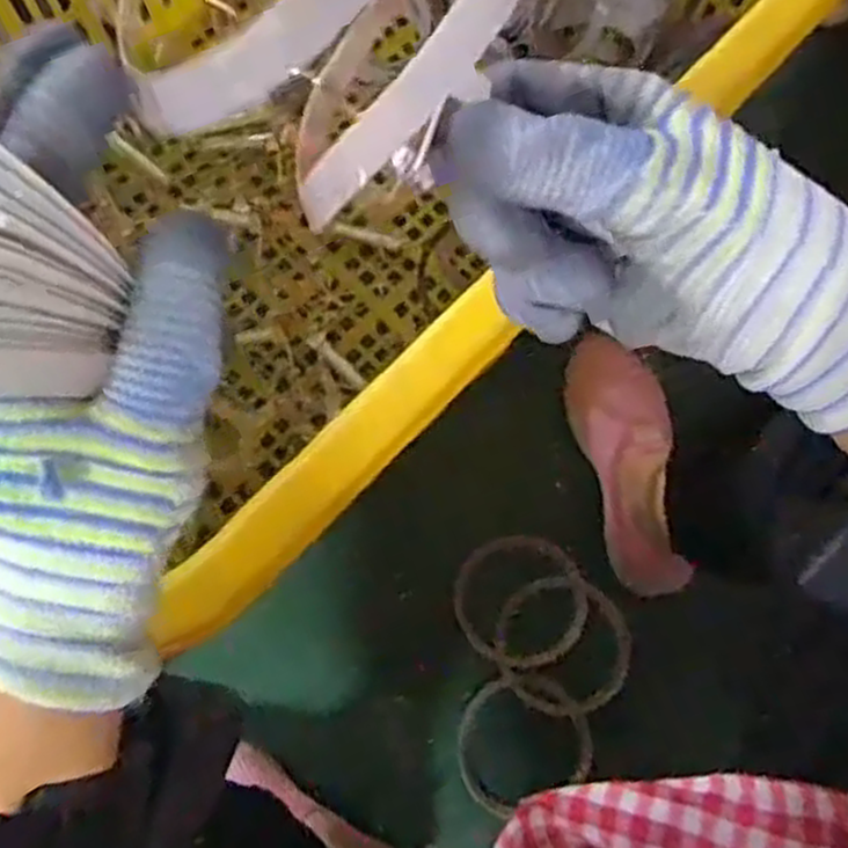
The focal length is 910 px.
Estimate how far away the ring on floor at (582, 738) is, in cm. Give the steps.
Endpoints: (505, 678), (505, 821)
True span ≈ 11.9 cm
Apparent span = 821 − 678 = 143 px
Distance = focal length × true span ÷ apparent span = 910 × 11.9 ÷ 143 = 75.7 cm
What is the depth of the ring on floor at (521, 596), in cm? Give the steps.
Endpoints: (452, 602), (588, 602)
True span ≈ 11.7 cm
Apparent span = 588 − 452 = 136 px
Distance = focal length × true span ÷ apparent span = 910 × 11.7 ÷ 136 = 78.3 cm
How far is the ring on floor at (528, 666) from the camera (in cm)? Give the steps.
Endpoints: (507, 597), (611, 700)
True span ≈ 12.5 cm
Apparent span = √((611 − 507)² + (700 − 597)²) = 146 px
Distance = focal length × true span ÷ apparent span = 910 × 12.5 ÷ 146 = 77.9 cm
